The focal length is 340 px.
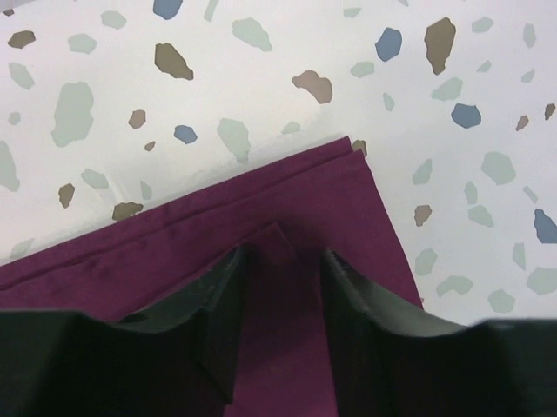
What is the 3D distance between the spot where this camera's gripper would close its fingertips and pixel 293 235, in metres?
0.01

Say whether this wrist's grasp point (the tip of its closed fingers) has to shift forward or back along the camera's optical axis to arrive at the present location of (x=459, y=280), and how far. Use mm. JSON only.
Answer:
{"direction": "forward", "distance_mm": 22}

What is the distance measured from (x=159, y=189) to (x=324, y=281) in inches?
3.15

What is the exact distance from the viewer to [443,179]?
0.17m

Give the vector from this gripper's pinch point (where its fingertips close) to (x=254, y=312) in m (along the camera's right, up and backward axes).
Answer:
(-0.012, -0.026, -0.003)

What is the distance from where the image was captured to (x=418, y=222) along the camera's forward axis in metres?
0.17

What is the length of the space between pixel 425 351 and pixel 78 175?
0.15 meters

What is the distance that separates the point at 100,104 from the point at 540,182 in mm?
213

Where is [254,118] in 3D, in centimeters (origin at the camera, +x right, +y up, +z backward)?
(-1.4, 4.2, -15.2)

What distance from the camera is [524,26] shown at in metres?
0.17

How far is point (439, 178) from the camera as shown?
16.6cm

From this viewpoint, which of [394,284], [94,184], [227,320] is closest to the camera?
[227,320]

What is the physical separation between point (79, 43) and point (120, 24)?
1.8cm

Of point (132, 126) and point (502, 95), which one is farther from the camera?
point (502, 95)

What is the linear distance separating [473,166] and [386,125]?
0.05 m

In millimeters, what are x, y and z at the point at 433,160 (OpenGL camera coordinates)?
(72, 26, -165)

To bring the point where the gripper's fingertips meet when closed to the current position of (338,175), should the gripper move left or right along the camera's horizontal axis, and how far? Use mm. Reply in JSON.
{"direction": "right", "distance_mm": 26}

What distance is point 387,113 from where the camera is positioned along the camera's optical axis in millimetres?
160

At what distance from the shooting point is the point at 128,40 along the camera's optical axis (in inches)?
5.61

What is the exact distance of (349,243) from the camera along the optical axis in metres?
0.16

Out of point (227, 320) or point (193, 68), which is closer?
point (227, 320)

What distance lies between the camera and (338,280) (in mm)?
102

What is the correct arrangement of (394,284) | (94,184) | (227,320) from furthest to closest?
(394,284) > (94,184) > (227,320)

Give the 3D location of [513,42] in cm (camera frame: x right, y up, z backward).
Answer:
(11.3, 8.5, -16.8)

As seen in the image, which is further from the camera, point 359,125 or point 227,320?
point 359,125

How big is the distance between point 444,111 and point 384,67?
0.04 m

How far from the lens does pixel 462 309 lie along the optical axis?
0.17m
